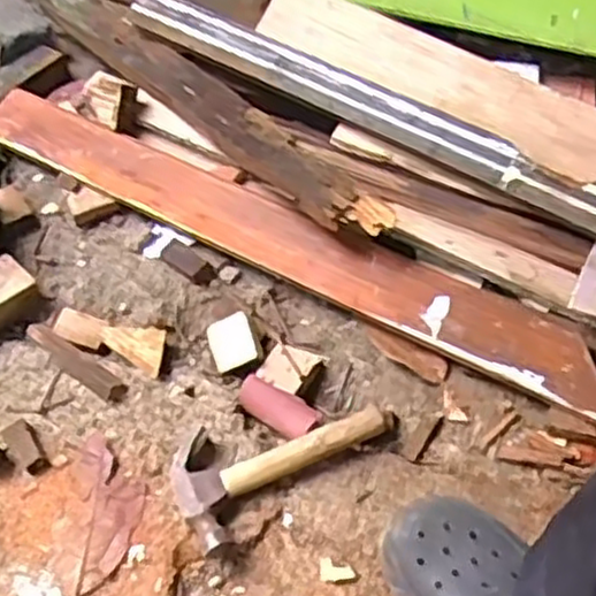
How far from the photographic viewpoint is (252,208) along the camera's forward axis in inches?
39.81

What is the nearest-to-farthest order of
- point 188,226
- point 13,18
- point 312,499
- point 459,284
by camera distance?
point 312,499
point 459,284
point 188,226
point 13,18

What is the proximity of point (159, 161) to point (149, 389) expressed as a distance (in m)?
0.313

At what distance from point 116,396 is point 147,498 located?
127 mm

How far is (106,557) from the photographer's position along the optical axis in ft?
2.640

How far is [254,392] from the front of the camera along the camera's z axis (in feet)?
2.966

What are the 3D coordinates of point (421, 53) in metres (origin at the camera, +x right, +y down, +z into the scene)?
(0.146, -0.288, 1.007)

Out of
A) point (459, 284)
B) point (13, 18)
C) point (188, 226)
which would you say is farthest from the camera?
point (13, 18)

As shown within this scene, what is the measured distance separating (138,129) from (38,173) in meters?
0.144

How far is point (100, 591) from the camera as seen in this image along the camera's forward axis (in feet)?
2.585

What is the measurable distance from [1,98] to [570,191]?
750mm

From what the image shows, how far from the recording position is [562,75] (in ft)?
3.707

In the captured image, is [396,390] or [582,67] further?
[582,67]

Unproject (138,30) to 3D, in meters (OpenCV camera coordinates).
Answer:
(-0.208, -0.350, 1.141)

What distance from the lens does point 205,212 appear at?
1018 millimetres

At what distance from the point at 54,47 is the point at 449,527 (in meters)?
0.895

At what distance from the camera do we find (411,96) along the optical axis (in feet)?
3.284

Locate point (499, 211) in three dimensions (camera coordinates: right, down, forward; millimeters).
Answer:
(225, -97, 942)

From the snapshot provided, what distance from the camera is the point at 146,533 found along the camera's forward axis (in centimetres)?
82.0

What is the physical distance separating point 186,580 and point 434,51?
0.654 meters

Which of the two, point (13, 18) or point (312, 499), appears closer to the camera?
point (312, 499)

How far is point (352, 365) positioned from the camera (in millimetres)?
928

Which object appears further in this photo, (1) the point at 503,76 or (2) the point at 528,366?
(1) the point at 503,76
